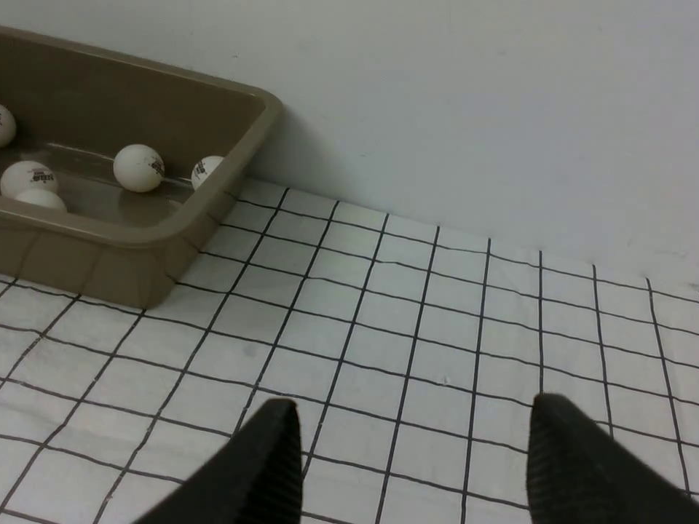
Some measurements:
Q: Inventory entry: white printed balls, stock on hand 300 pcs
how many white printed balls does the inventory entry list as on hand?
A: 300 pcs
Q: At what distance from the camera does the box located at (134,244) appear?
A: 39.7 cm
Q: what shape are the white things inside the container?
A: Round, like balls
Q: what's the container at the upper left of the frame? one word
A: Bin
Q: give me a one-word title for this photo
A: Grid
